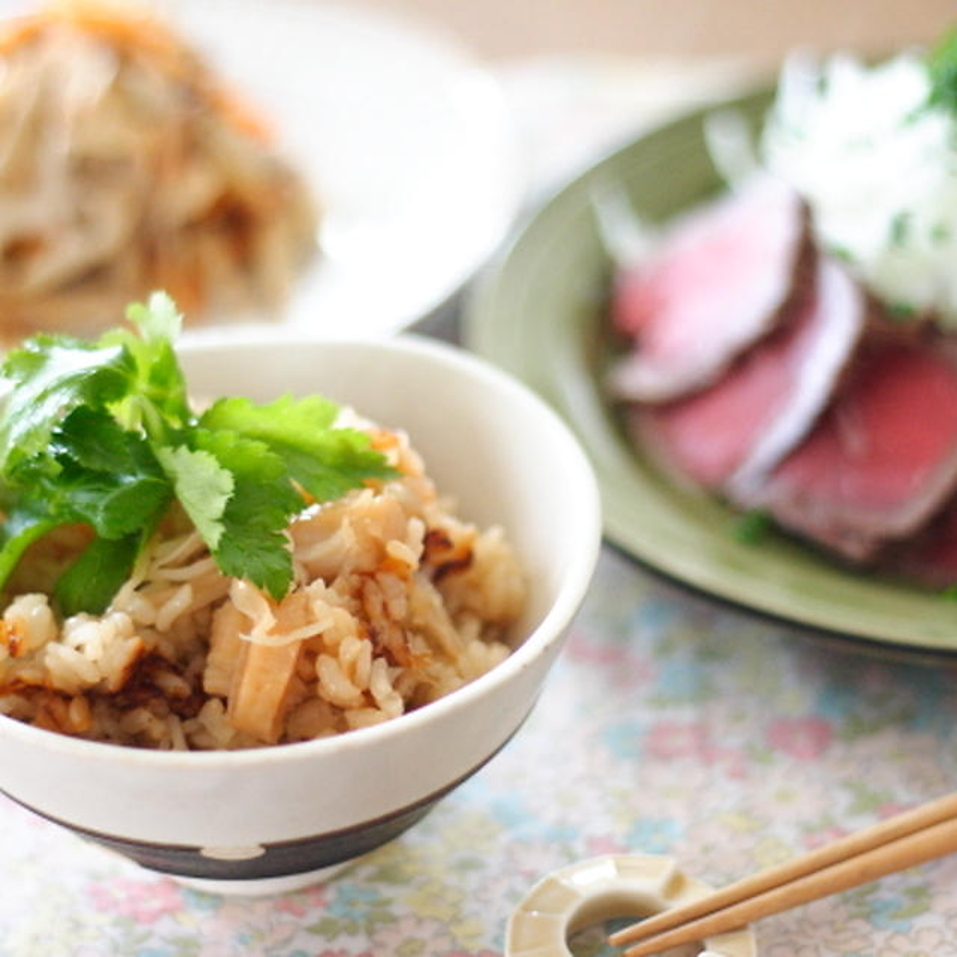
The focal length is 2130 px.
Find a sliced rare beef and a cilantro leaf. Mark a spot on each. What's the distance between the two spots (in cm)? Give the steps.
Sliced rare beef: at (761, 394), depth ≈ 47.9 cm
Cilantro leaf: at (305, 441), depth ≈ 34.3 cm
Offset across the image ≈ 9.2 cm
Depth offset = 47.9 − 34.3 = 13.6 cm
Straight-line distance = √(offset across the image² + depth offset²) = √(9.2² + 13.6²) = 16.4 cm
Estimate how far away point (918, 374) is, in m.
0.464
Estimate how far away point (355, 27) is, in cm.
59.8
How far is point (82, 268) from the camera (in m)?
0.535
